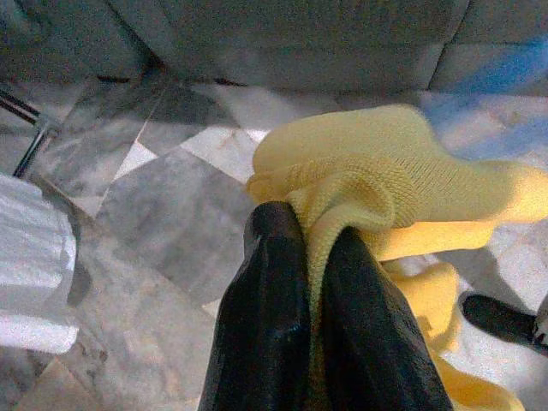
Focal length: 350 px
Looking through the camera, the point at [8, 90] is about 116.0 centimeters away.
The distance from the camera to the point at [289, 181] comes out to 10.3 centimeters.
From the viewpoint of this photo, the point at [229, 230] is 82.1 centimeters away.
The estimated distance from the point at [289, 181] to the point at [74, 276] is 93.5 centimeters.
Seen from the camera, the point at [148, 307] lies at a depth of 79.8 centimeters.
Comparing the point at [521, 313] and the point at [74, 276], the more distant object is the point at [74, 276].
